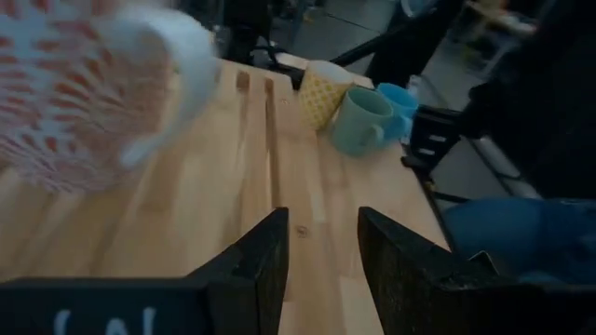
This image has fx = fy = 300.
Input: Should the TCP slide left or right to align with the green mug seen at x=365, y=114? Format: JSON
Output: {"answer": "right"}
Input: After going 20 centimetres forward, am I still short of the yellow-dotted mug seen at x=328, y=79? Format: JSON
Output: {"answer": true}
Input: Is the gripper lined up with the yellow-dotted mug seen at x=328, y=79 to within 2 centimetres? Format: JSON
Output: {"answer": false}
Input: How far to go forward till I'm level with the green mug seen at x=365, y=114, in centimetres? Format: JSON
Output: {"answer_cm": 38.6}
